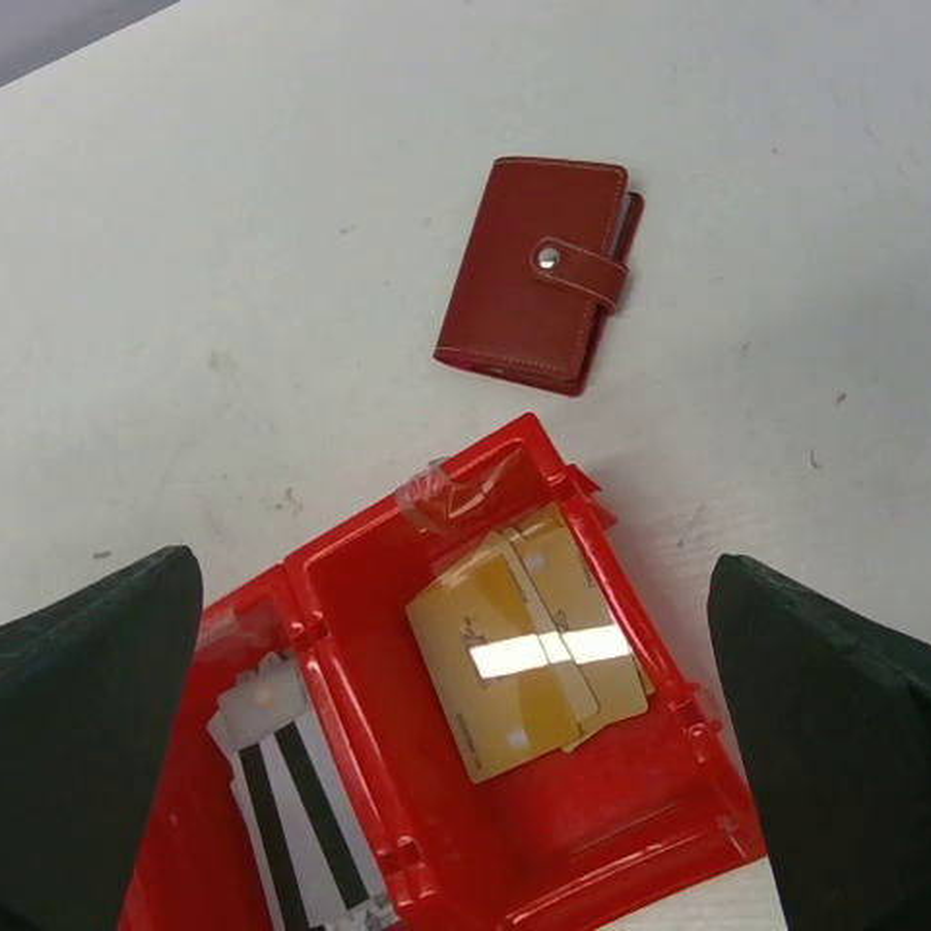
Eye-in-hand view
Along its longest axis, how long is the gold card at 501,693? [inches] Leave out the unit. 3.5
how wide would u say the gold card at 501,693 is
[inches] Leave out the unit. 2.0
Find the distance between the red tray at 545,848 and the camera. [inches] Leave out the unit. 13.9
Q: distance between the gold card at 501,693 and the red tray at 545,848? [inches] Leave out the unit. 2.6
